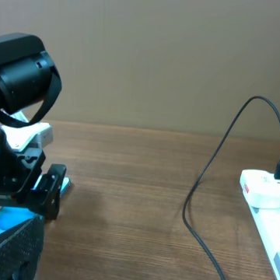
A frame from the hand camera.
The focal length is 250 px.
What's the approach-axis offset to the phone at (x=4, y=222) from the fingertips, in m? Estimated 0.181m.
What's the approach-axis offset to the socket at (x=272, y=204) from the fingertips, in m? Estimated 0.205m.
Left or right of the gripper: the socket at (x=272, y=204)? My answer: right.
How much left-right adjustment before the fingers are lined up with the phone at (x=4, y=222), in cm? Estimate: 21.3cm left.
